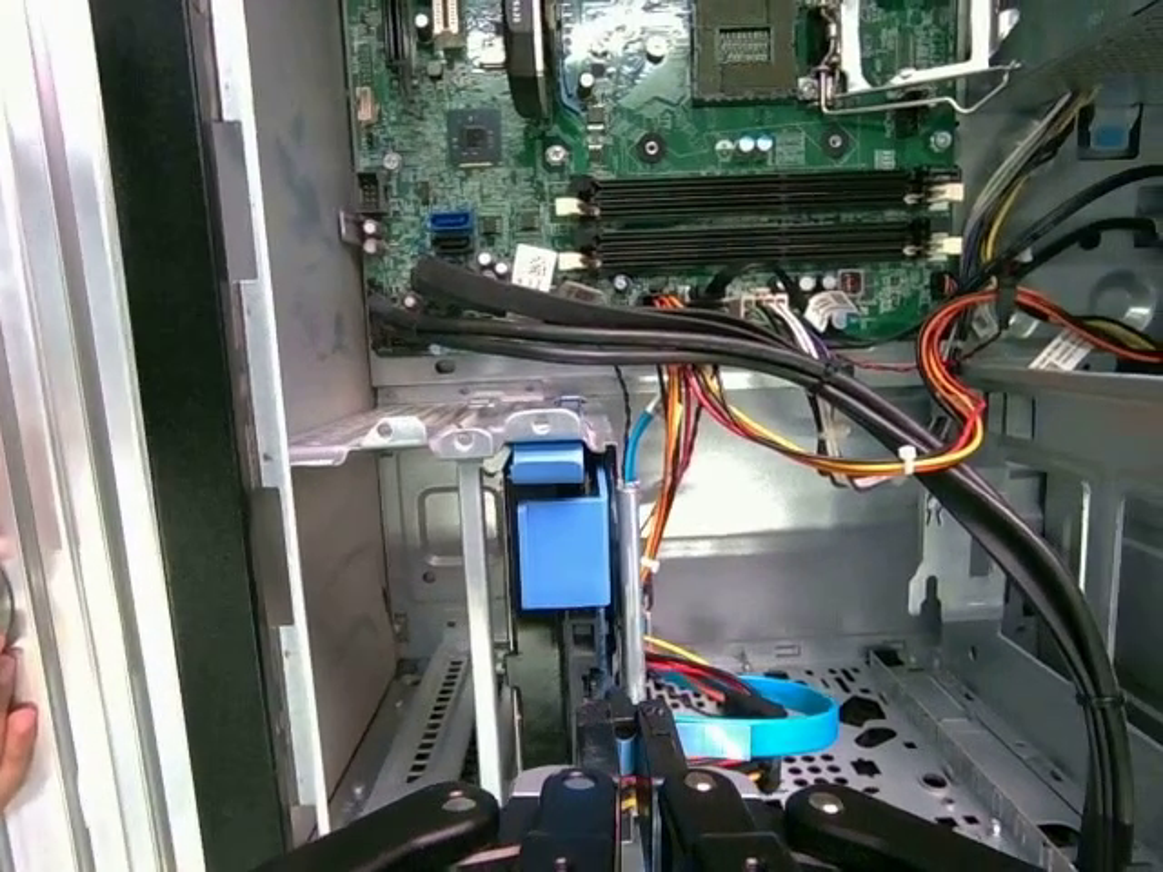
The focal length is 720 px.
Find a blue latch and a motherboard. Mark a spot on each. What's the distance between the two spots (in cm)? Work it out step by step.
Blue latch: pixel (564, 531), depth ≈ 16.9 cm
Motherboard: pixel (631, 149), depth ≈ 29.1 cm
Difference in the image plane ≈ 14.2 cm
Depth difference = 29.1 − 16.9 = 12.2 cm
Distance = √(difference in the image plane² + depth difference²) = √(14.2² + 12.2²) = 18.7 cm
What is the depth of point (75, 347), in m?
0.320
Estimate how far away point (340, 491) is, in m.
0.269
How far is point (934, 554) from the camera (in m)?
0.273
